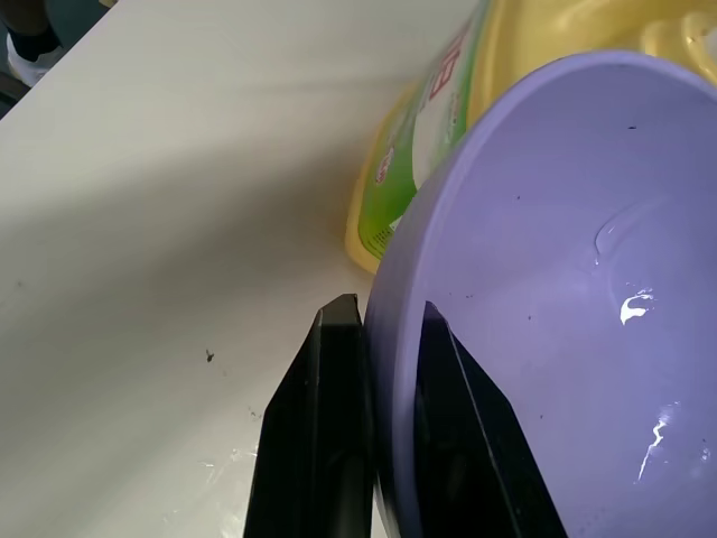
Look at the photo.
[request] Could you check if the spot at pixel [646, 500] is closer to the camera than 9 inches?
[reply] Yes
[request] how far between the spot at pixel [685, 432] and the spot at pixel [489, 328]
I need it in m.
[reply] 0.076
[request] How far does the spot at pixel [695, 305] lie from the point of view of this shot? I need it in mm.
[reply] 143
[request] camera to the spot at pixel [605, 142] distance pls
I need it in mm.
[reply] 114
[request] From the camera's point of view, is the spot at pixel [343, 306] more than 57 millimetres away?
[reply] Yes
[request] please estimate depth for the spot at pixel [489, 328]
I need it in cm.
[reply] 13.2
